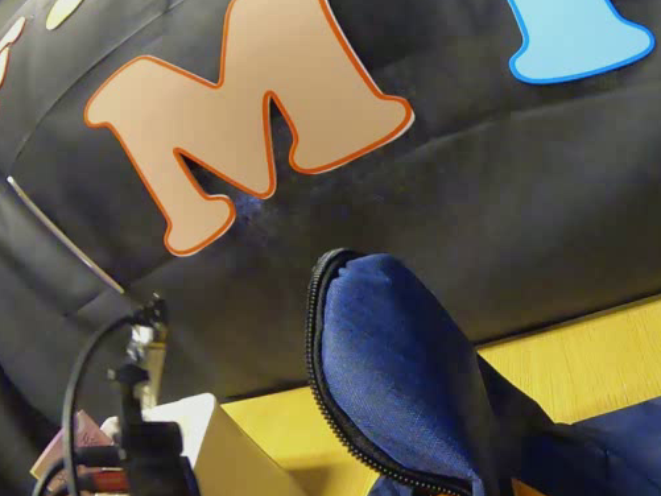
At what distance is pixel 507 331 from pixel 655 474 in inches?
11.89

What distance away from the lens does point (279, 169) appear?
455mm

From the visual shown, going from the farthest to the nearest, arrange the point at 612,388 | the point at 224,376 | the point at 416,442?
the point at 224,376, the point at 612,388, the point at 416,442

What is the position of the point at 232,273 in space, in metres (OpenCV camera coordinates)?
(-0.131, 0.033, 0.548)

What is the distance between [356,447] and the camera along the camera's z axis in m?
0.111

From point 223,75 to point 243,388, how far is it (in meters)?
0.547

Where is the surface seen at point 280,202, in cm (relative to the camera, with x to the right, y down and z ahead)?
(-5.9, -5.8, 47.6)

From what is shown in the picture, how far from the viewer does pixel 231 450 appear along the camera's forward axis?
1.186 ft

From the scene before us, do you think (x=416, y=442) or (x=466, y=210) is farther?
(x=466, y=210)

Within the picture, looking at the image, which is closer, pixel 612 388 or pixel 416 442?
pixel 416 442

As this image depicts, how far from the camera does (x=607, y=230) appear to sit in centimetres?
38.4

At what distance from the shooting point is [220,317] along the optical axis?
602 millimetres

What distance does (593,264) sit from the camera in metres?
0.407

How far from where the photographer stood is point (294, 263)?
1.698 feet

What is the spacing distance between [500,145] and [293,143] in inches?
8.35

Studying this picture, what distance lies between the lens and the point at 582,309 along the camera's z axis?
0.438 meters

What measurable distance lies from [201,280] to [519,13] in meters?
0.513

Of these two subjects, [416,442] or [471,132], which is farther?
[471,132]

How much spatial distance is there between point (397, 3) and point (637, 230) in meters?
0.382

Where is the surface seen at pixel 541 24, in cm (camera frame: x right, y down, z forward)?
(16.9, -25.6, 32.0)

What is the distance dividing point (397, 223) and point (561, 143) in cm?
19.7

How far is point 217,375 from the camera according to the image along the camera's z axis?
0.689 metres

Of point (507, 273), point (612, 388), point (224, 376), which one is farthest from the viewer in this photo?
point (224, 376)
